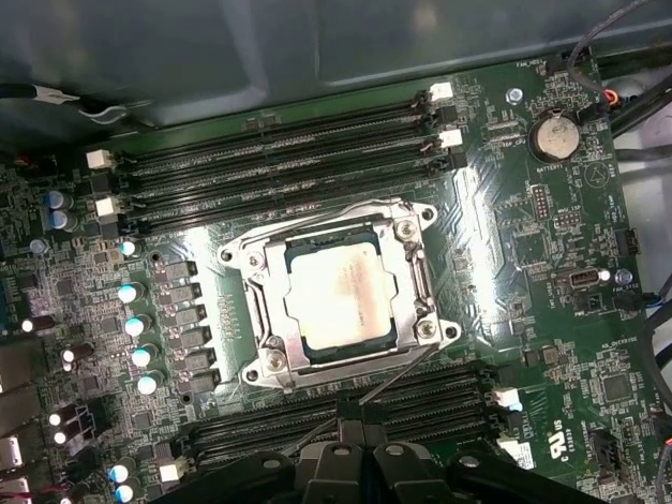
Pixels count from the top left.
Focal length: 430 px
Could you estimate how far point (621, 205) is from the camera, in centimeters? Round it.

about 20 centimeters

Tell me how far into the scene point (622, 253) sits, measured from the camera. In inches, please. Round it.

about 8 inches

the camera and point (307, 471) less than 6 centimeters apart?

no

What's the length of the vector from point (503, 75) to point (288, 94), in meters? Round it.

about 0.10 meters

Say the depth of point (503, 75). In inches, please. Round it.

about 8 inches

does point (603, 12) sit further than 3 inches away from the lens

yes

